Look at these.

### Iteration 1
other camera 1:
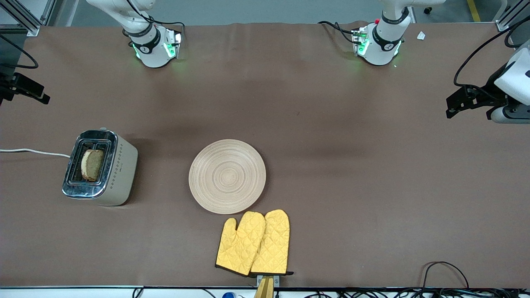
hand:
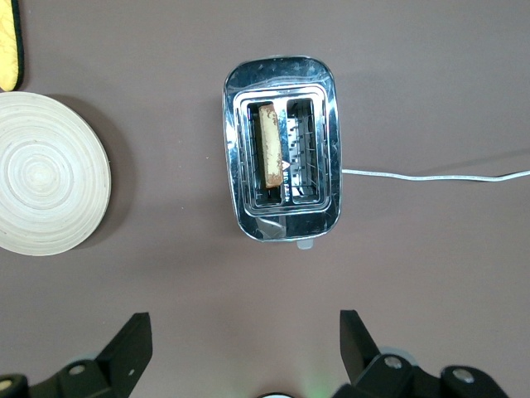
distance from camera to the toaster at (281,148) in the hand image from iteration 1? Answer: 42.8 cm.
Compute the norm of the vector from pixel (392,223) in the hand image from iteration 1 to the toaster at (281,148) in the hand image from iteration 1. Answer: 31.8 cm.

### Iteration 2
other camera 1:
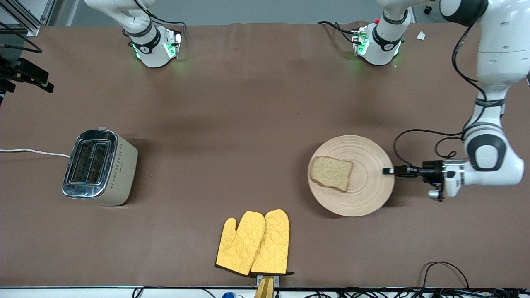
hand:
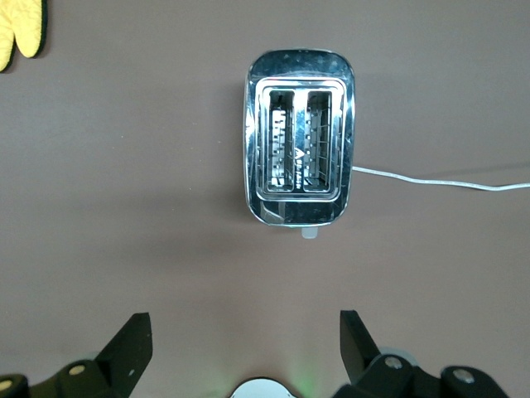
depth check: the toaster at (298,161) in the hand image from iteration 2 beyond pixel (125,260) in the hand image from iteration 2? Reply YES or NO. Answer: NO.
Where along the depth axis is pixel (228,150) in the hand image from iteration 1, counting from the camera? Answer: 43.0 cm.
